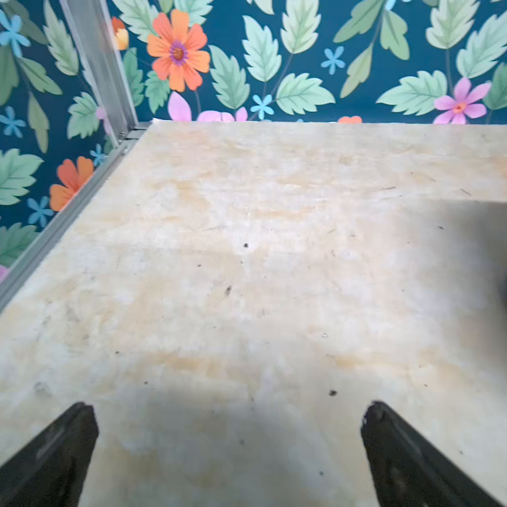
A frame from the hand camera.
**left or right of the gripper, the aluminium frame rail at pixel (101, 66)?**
Left.

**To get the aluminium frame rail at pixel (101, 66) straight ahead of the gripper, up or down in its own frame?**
Up.

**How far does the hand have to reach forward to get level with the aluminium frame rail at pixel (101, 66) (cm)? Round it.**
38 cm.

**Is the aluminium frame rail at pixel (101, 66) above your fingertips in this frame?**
Yes.

